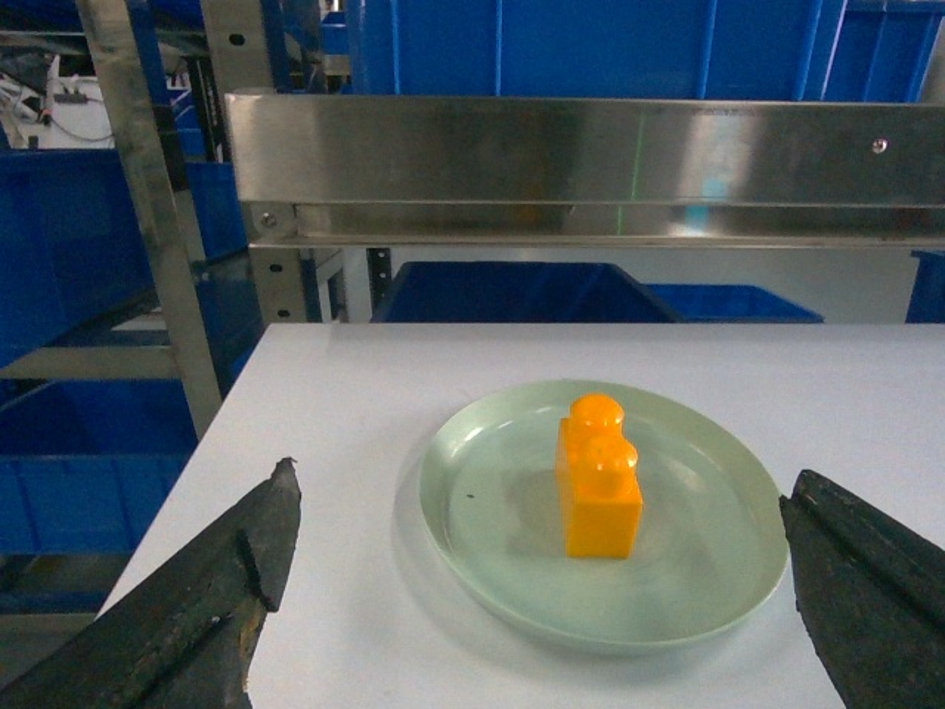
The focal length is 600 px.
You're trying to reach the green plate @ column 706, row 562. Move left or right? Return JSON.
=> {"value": "right"}
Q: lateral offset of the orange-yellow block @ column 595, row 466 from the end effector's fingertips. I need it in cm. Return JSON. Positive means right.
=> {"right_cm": 4.2}
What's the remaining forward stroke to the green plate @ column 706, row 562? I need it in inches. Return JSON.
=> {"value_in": 4.8}
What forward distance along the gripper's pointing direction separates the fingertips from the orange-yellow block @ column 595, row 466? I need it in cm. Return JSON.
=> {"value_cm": 13.1}
